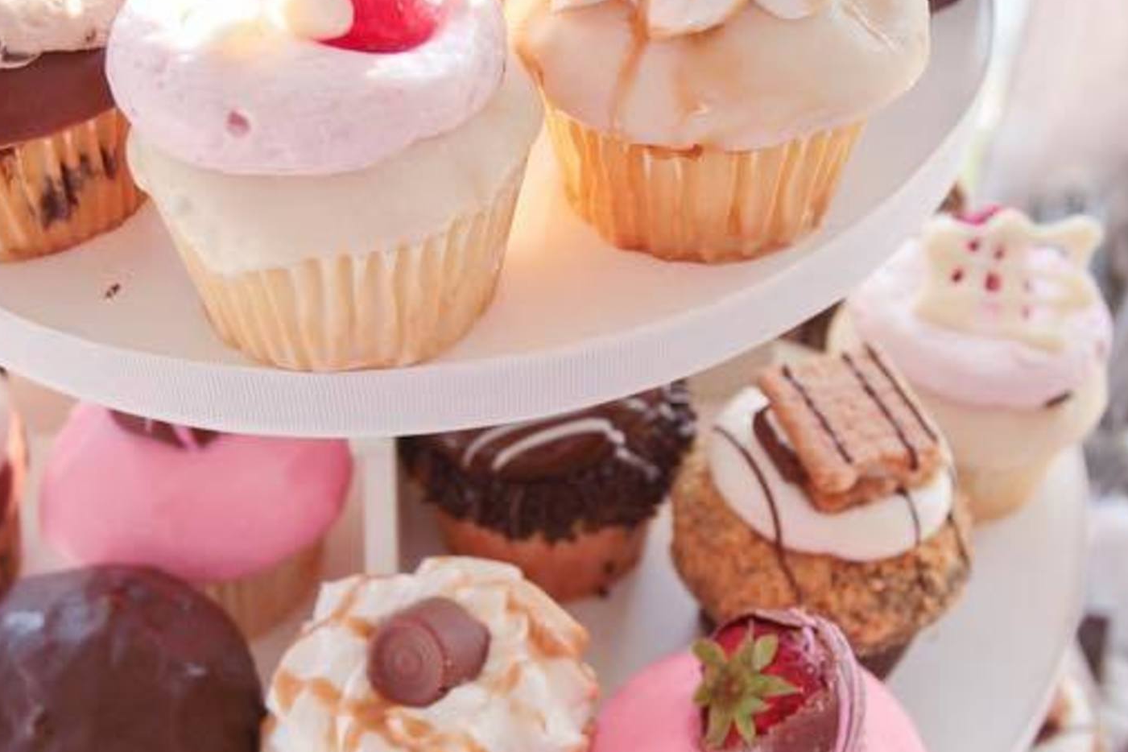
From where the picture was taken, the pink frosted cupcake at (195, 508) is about 0.53m away.
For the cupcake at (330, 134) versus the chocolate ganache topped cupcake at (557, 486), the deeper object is the chocolate ganache topped cupcake.
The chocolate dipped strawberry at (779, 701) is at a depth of 0.45m.
